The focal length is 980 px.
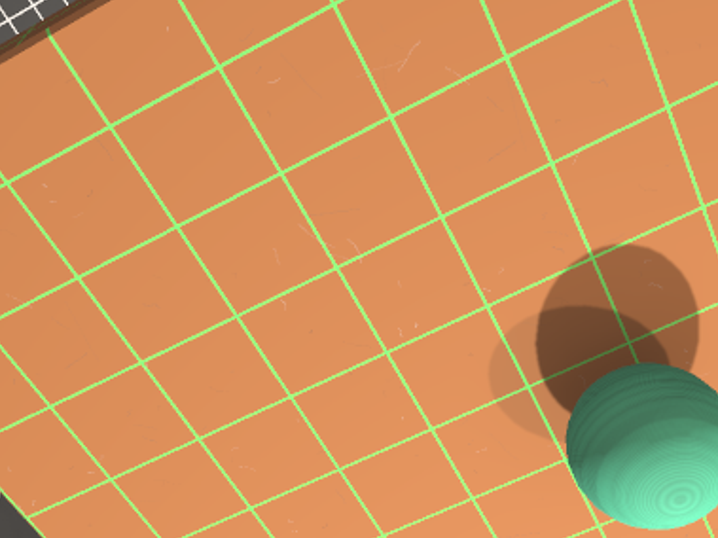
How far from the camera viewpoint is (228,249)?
323mm

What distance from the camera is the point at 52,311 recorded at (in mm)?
329

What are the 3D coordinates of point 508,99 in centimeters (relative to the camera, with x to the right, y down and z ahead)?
(4.6, -5.2, 30.7)

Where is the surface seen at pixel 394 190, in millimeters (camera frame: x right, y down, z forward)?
(12, -25, 318)

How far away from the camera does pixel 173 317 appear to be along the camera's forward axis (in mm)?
334

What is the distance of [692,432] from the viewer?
31.3 centimetres

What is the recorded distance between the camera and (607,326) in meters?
0.35

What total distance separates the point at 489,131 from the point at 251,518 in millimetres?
177

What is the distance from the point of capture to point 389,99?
304 mm

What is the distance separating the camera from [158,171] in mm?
309

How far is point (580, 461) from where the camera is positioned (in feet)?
1.08

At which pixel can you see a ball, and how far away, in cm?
(652,446), 31.2 cm
